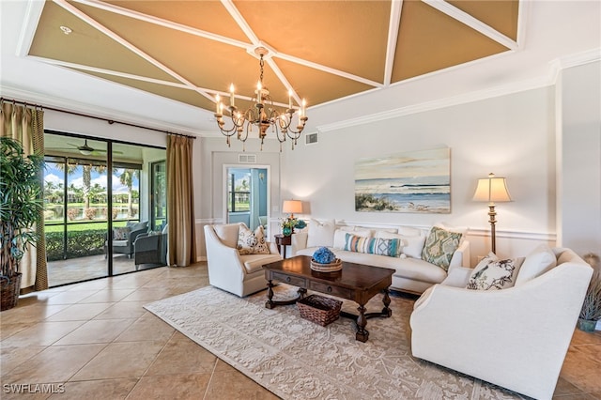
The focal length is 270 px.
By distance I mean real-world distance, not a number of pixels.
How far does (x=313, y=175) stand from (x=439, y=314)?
13.3 feet

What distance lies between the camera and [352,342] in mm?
2465

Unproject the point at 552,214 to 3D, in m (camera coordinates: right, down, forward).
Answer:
(3.14, 0.18, 3.34)

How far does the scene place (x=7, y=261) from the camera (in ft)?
11.0

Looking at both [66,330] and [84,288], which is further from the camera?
[84,288]

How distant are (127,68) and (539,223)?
5357 mm

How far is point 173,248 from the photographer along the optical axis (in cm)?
532

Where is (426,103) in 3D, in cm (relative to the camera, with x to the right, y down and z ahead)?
(197, -150, 418)

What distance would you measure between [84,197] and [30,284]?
1.41m

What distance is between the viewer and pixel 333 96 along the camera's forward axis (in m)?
3.94

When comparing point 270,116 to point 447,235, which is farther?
point 447,235

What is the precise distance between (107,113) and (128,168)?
1.00 meters

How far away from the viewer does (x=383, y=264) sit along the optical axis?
363cm

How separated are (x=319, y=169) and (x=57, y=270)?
4795 mm

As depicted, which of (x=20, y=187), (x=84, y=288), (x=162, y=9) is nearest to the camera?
(x=162, y=9)

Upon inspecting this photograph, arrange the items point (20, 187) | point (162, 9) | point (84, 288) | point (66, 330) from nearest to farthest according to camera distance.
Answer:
point (162, 9), point (66, 330), point (20, 187), point (84, 288)

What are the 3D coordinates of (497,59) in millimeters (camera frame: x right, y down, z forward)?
(2105, -1502, 2871)

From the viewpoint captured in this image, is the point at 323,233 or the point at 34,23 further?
the point at 323,233

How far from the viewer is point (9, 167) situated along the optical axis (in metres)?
3.19

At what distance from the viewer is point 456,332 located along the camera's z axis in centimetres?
192

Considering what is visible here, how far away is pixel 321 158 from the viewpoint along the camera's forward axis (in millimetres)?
5590

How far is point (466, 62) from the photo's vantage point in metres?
2.93

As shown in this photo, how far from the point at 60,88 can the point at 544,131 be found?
20.7 ft
